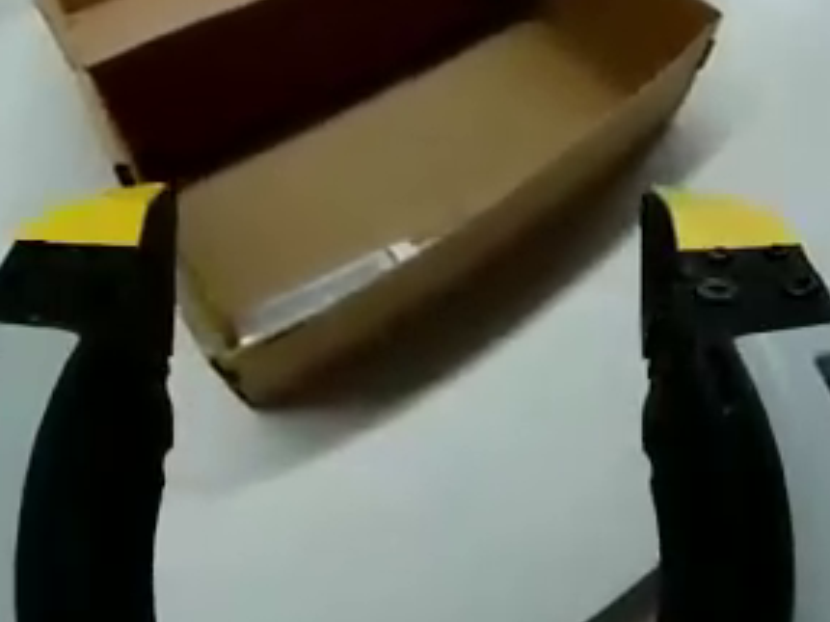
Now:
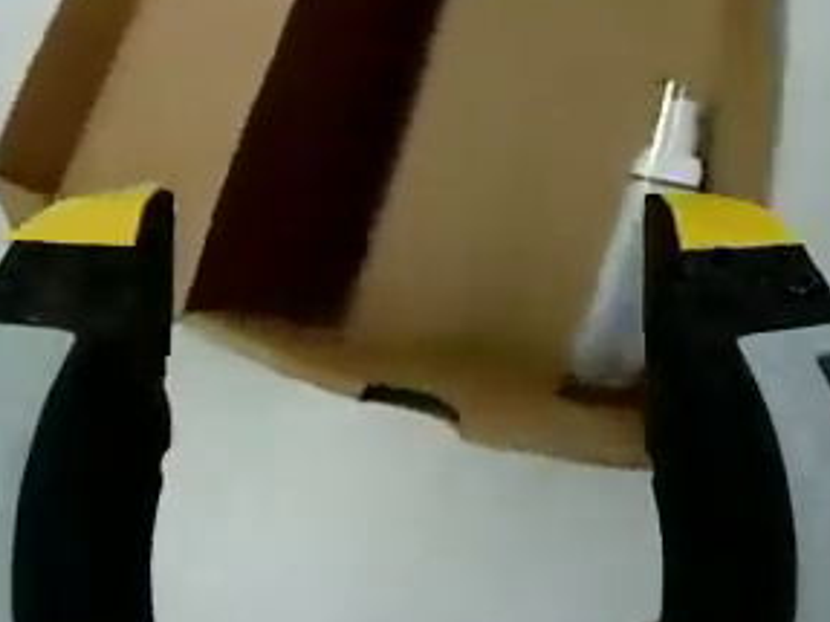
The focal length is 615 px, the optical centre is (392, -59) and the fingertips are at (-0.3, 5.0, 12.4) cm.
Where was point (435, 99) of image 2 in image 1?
[321, 136]
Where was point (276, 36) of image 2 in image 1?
[222, 9]
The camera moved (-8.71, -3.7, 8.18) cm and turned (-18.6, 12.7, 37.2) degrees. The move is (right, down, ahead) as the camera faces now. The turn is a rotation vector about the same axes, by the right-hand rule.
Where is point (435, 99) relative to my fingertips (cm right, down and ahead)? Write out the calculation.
In image 1: (321, 136)
Lens distortion: small
With the camera's turn undone = (321, 136) rotated by (18.6, -12.7, -37.2) degrees = (264, -9)
Shift in x = 264 - 435 = -171 px
Pixels from centre = 264 - 392 = -128 px
Depth = (focal length * move right - pixels from centre * move ahead) / shift = (615 * (-8.71) - (-128) * 8.18) / (-171) = (-5356.65 - (-1047.04)) / (-171) = -4309.61 / (-171) = 25.2 cm
Right of the camera: about 1.8 cm
Down from the camera: about 6.7 cm
Offset = (right, down, depth) - fingertips = (1.8, 6.7, 25.2) - (-0.3, 5.0, 12.4) = (2.1, 1.7, 12.8) cm
Between the fingers? no
